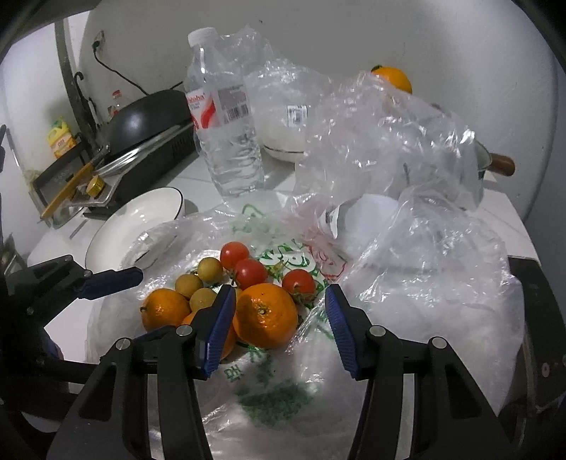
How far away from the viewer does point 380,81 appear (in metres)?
0.130

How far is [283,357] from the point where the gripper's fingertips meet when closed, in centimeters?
5.3

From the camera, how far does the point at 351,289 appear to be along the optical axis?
0.140m

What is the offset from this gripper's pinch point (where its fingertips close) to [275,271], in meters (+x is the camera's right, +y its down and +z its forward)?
(-0.005, -0.001, 0.061)

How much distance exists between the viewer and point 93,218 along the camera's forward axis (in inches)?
14.74

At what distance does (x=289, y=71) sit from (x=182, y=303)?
31.2cm

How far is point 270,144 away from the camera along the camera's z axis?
0.307 m

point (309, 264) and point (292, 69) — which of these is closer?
point (309, 264)

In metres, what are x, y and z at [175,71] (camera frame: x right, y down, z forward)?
(-0.330, -0.503, 0.491)

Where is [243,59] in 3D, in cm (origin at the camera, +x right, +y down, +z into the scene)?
(-6.5, -30.6, 29.5)

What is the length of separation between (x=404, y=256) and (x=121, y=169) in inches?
16.63

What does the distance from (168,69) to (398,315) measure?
31.91 inches

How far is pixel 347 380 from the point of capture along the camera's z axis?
0.365ft

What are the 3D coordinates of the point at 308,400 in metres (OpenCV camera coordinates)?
(0.018, 0.108, 0.107)

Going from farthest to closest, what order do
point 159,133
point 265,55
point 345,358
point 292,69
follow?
point 159,133, point 265,55, point 292,69, point 345,358

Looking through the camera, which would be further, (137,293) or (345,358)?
(137,293)

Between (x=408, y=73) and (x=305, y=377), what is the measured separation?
1.839 feet

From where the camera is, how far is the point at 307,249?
199mm

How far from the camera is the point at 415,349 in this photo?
63 mm

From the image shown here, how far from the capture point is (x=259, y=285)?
140mm

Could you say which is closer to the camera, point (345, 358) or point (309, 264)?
point (345, 358)

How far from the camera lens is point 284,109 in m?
0.284

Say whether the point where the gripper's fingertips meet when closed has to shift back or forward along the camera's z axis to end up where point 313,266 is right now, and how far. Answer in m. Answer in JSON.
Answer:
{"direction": "forward", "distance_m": 0.058}

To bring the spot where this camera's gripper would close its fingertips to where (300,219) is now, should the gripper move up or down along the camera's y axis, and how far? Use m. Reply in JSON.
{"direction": "up", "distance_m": 0.045}

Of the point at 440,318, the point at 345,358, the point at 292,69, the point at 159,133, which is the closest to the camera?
the point at 345,358

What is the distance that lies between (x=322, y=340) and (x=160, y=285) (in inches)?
6.22

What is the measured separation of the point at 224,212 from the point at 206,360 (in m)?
0.166
